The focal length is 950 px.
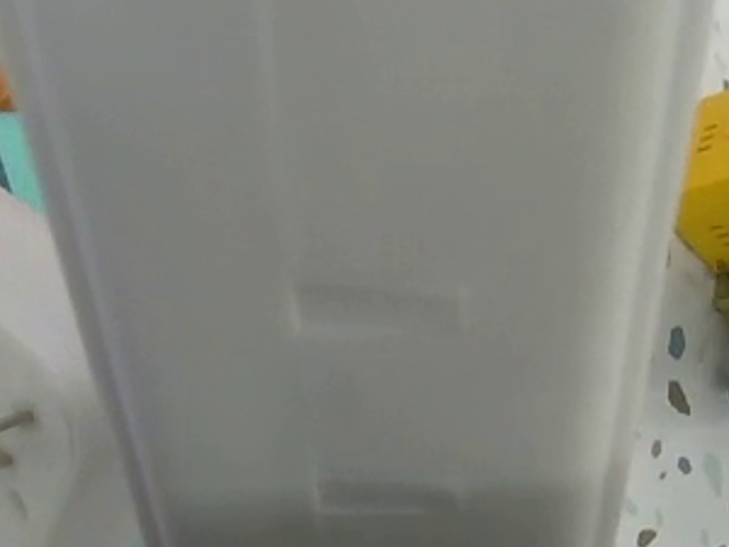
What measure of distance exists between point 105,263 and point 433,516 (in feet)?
0.09

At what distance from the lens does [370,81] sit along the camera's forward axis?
0.05 meters

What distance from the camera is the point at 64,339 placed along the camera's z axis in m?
0.17

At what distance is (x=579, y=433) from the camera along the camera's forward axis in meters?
0.06

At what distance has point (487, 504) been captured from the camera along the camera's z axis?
6.3 cm

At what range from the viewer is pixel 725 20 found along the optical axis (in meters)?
0.49

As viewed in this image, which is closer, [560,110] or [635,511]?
[560,110]

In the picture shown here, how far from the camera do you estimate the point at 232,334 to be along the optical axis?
2.27 inches

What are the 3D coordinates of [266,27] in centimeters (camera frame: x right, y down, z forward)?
(-0.5, -1.2, 4.9)

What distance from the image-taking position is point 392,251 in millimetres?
54

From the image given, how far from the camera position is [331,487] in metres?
0.06

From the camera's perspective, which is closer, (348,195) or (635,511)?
(348,195)

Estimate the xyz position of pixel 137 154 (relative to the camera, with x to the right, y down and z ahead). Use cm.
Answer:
(-1.2, -0.6, 5.3)

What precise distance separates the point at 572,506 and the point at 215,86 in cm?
3.6

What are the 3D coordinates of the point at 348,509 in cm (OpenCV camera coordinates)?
(-0.1, 1.6, 6.3)

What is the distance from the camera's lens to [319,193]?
53mm

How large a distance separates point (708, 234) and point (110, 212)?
410mm
